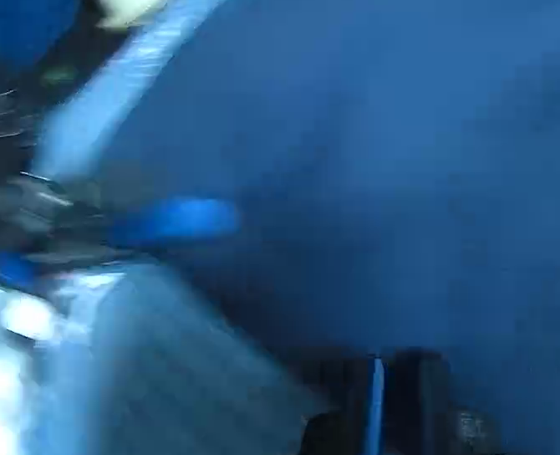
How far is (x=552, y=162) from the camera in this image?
0.476 ft

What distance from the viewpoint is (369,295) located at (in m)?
0.159

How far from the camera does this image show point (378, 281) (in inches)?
6.27

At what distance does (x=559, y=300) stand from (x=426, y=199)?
0.189 ft

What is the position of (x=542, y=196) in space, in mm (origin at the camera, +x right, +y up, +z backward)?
(78, 10, -141)

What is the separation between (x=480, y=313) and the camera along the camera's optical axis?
0.134m

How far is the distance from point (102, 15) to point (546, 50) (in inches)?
45.95

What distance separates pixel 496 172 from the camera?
0.510 ft

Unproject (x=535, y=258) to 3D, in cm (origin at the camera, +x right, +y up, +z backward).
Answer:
(7.1, -0.8, -13.3)

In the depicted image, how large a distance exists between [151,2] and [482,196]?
111.4 centimetres

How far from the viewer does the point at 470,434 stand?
0.292 ft

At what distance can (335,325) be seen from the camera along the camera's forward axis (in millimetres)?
159

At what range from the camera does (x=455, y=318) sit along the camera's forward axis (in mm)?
138

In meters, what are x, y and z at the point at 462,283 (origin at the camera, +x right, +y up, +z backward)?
(0.052, -0.016, -0.143)

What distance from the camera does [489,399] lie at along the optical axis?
0.391 ft

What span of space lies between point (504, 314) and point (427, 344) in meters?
0.023

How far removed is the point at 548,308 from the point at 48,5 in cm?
116.8
